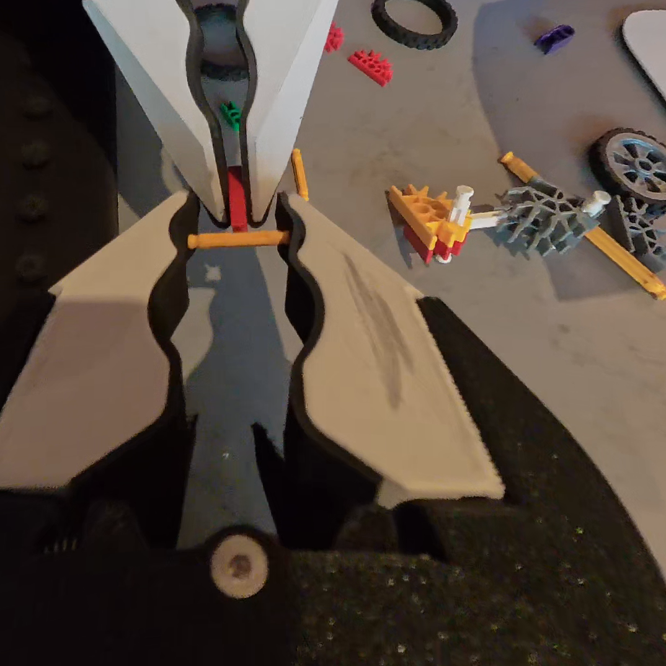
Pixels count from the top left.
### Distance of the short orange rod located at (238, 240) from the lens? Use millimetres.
123 millimetres.

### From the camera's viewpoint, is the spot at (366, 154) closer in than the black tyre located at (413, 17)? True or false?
True.

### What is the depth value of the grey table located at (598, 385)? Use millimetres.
216 millimetres.

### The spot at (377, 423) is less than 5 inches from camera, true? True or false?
True.

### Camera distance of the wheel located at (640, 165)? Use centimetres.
26.0 centimetres.

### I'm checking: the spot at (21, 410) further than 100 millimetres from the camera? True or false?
False.

